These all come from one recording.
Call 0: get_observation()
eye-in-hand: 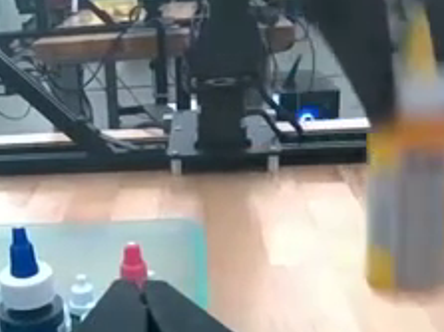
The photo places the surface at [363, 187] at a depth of seventy centimetres.
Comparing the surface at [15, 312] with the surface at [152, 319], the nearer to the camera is the surface at [152, 319].
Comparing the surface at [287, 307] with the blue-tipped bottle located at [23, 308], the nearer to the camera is the blue-tipped bottle located at [23, 308].
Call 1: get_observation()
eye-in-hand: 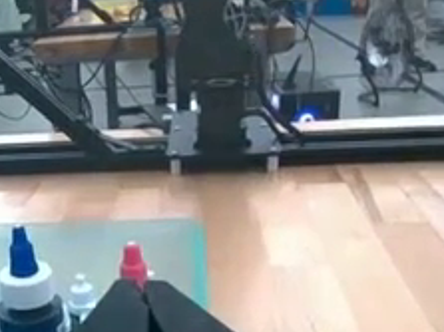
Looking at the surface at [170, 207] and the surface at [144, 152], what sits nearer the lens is the surface at [170, 207].
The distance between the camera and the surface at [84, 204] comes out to sixty-seven centimetres.
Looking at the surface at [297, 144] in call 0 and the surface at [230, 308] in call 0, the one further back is the surface at [297, 144] in call 0.
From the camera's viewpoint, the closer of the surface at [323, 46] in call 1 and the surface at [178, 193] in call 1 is the surface at [178, 193] in call 1.
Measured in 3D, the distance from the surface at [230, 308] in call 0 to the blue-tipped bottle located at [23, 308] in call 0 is twenty centimetres.
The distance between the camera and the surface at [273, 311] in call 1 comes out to forty-seven centimetres.
